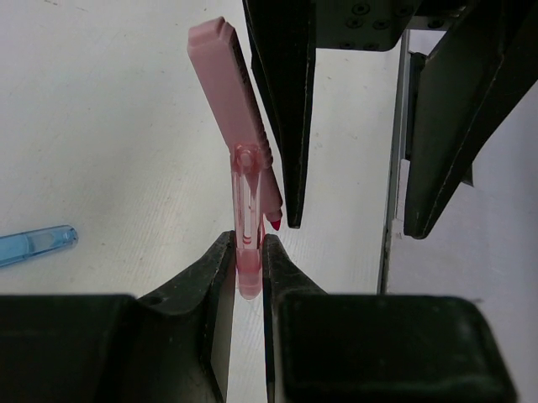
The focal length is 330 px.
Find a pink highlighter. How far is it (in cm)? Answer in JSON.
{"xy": [213, 48], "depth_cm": 9.3}
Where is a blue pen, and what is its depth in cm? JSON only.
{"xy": [21, 247], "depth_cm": 29.0}
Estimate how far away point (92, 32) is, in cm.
39.8
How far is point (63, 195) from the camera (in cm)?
32.5
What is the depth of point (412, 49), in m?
0.53
